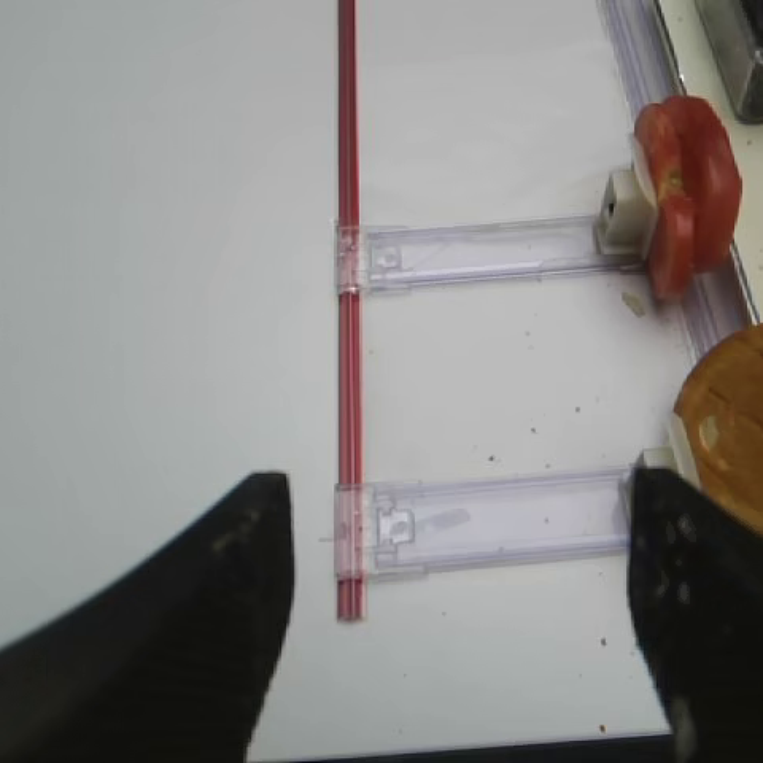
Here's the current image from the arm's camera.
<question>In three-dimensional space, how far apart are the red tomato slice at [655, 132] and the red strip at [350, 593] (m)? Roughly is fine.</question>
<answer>Roughly 0.24 m</answer>
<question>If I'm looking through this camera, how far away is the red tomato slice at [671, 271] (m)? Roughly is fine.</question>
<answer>Roughly 0.33 m</answer>
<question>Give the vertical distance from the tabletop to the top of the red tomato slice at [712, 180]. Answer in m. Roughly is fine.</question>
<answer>Roughly 0.07 m</answer>
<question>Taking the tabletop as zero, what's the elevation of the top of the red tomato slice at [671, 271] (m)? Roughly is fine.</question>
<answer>Roughly 0.06 m</answer>
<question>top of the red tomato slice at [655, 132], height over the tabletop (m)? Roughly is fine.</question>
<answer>Roughly 0.06 m</answer>
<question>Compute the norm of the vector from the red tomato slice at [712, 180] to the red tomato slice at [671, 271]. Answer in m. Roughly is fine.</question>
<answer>Roughly 0.04 m</answer>
